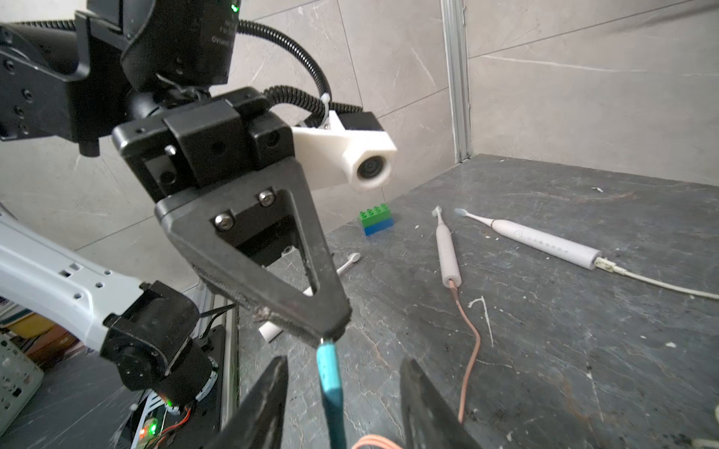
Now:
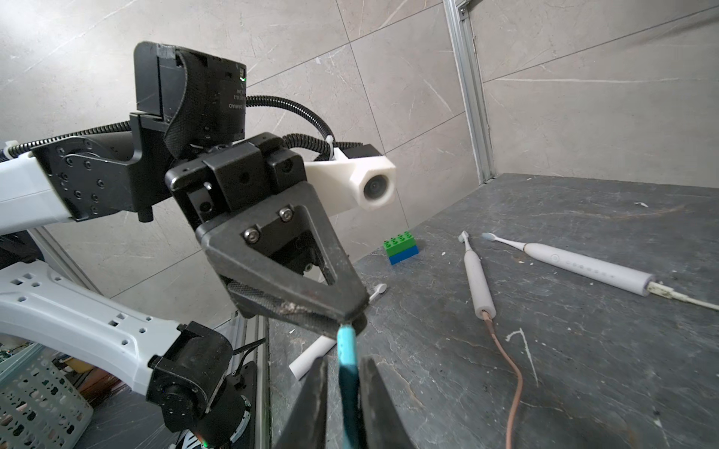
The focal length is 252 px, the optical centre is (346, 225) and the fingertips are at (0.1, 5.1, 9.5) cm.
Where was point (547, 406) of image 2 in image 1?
[499, 363]
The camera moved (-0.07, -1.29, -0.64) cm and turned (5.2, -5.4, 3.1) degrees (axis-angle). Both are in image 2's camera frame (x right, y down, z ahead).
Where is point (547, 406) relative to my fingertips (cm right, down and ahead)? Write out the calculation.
Match in image 1: (499, 363)
Lens distortion: small, but non-square pixels can throw off triangulation
Estimated depth ≈ 23.6 cm
Right of the camera ≈ 19.0 cm
Down from the camera ≈ 15.9 cm
Offset = (right, down, depth) − fingertips = (19.0, 15.9, 23.6) − (0.1, 5.1, 9.5) = (18.9, 10.8, 14.1) cm
Between the fingers? no
